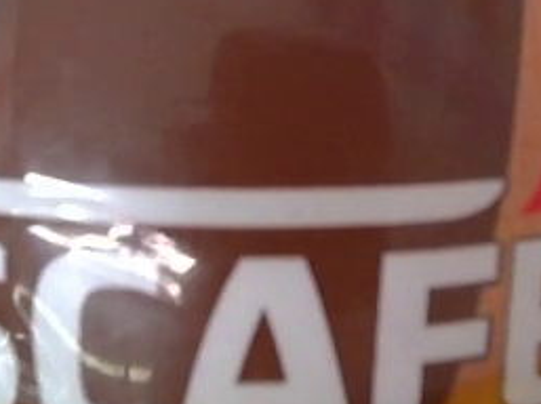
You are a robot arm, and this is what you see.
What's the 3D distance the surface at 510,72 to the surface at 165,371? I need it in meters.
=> Approximately 0.028 meters
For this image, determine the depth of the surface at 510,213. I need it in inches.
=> Approximately 2.0 inches
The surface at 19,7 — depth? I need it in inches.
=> Approximately 2.0 inches
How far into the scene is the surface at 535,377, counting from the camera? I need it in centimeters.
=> Approximately 5.3 centimeters
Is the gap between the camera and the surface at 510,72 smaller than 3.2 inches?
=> Yes
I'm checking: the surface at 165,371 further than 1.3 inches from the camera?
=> Yes
